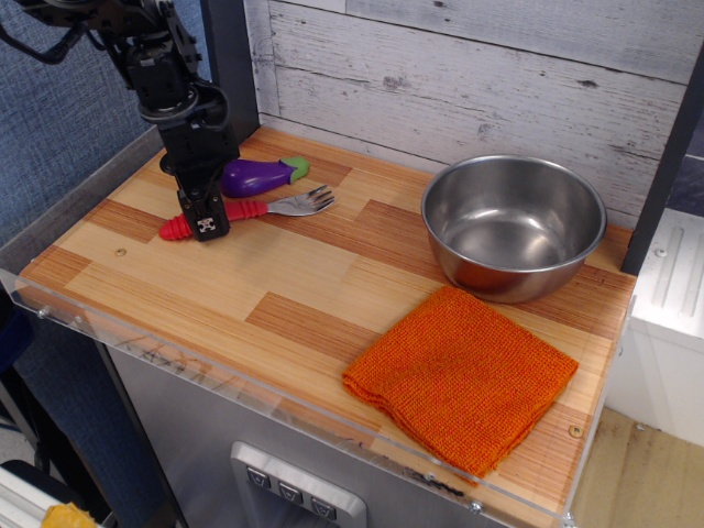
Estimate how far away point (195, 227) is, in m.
0.486
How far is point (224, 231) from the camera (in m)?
0.494
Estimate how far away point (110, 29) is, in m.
0.365
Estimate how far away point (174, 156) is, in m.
0.449
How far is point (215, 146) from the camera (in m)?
0.453
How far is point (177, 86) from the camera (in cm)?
41.6
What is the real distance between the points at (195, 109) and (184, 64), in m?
0.030
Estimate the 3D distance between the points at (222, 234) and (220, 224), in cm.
1.0
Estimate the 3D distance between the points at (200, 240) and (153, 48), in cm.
14.2
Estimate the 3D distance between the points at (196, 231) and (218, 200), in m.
0.033
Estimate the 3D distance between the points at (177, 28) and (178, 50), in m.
0.013
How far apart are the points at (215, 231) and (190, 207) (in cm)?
3.8
